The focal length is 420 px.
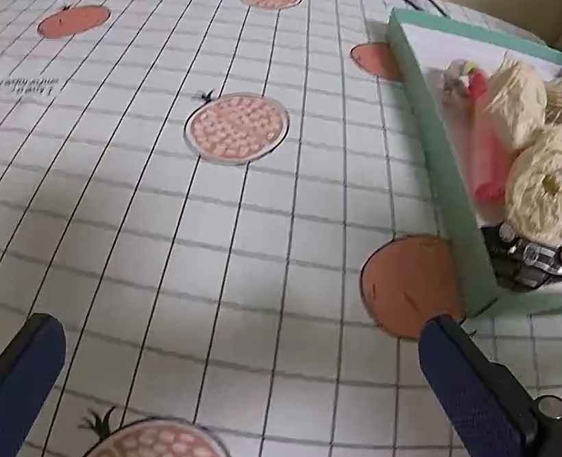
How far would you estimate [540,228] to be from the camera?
0.722ft

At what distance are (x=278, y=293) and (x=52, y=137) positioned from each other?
0.17 m

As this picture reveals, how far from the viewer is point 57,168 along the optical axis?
22.2 centimetres

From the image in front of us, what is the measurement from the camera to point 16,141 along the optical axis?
229 mm

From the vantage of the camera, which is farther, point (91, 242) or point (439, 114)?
point (439, 114)

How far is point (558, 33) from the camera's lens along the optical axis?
52.1 centimetres

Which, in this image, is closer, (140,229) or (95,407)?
(95,407)

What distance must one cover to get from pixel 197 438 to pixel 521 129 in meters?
0.23

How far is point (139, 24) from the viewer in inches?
12.86

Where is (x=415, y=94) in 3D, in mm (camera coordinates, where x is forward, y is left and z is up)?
(294, -103, 98)

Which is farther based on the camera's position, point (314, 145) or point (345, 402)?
point (314, 145)

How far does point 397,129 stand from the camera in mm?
286

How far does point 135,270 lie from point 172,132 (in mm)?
99

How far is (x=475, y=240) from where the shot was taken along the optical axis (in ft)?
0.67

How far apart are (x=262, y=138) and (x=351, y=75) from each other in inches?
4.42

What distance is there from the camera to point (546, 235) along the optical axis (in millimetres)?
220

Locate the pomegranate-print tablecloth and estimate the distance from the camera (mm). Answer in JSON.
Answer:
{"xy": [105, 165], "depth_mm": 229}

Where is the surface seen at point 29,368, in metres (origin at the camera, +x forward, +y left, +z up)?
(0.082, 0.057, -0.034)
